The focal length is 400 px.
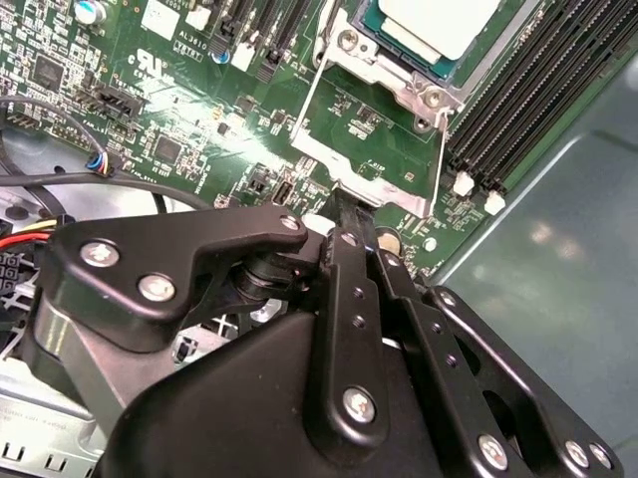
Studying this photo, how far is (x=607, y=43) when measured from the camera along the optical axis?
0.170 m

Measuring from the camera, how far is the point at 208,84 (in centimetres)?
17.8

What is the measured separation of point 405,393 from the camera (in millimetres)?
80

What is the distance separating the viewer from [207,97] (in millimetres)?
181

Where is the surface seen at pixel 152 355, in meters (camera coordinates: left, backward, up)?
(0.029, -0.068, -0.021)

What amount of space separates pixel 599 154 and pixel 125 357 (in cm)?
19.6

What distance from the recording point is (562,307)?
155 millimetres

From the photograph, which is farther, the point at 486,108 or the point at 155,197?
the point at 155,197

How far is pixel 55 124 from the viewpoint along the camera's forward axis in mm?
186

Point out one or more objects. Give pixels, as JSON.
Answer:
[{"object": "cpu cover", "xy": [363, 186]}]

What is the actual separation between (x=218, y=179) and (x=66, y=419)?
12.9 cm

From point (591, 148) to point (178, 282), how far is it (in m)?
0.188

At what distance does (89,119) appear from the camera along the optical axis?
18.5cm

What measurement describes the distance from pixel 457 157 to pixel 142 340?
0.161 meters

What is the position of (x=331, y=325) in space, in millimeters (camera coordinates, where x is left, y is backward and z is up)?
(-3, -78, -17)

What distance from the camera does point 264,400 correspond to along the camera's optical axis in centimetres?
6.3

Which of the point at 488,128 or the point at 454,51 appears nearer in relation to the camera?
the point at 454,51

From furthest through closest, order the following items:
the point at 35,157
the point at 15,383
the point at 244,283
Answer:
the point at 35,157
the point at 15,383
the point at 244,283
